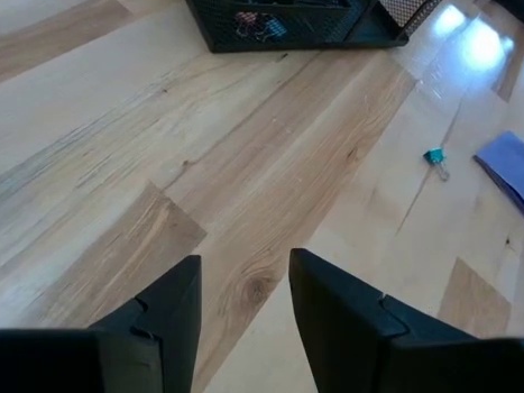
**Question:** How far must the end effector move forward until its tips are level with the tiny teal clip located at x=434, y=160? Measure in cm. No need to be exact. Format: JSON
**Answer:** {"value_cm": 17}

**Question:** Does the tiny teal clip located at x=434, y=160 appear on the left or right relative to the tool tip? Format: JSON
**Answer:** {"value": "right"}

